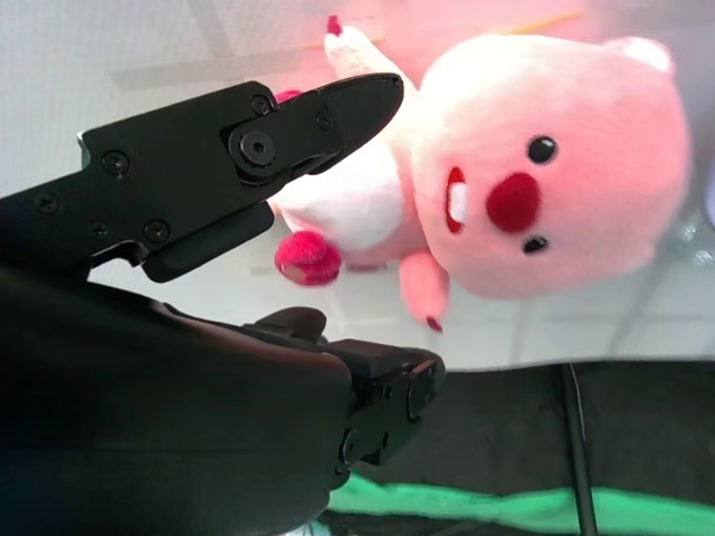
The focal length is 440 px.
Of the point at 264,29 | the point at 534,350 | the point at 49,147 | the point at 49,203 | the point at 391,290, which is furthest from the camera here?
the point at 534,350

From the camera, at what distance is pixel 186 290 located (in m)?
0.39

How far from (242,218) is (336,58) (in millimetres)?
140

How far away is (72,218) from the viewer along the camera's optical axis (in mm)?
62

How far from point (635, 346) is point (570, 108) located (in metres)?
0.37

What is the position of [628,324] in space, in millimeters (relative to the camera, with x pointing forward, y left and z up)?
(403, -247, -49)

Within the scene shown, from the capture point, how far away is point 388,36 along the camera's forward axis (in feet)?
0.68

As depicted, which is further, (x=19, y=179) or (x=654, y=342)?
(x=654, y=342)

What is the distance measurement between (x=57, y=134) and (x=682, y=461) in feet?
2.72

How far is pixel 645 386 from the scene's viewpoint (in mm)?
697

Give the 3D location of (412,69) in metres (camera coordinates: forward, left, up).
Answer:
(0.221, -0.026, 0.102)

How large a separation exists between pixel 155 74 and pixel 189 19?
39 millimetres

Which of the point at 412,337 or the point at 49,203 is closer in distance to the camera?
the point at 49,203

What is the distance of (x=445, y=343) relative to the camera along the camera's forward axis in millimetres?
445

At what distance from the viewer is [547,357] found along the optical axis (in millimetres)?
464

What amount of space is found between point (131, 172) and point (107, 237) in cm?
1.1

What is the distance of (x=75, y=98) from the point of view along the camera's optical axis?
243 mm

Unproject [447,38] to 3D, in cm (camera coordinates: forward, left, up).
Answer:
(20.7, -4.1, 11.0)

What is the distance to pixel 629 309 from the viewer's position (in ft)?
1.25

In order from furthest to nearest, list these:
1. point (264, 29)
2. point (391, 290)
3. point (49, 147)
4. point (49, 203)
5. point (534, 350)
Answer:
point (534, 350) > point (391, 290) > point (49, 147) > point (264, 29) > point (49, 203)

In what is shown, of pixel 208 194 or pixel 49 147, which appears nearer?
pixel 208 194

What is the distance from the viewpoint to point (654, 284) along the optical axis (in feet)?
1.15
